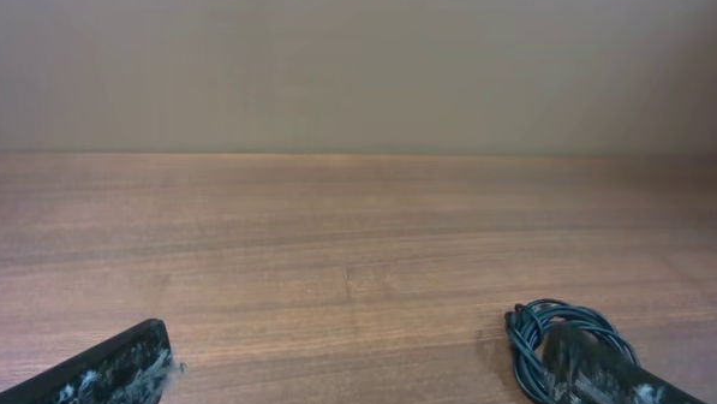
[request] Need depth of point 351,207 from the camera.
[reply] 0.487 meters
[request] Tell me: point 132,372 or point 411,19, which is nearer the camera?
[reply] Point 132,372
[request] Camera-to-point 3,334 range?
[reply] 0.287 meters
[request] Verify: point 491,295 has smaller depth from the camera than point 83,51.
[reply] Yes
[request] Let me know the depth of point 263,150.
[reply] 0.615 meters
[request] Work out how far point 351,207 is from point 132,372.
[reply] 0.409 meters
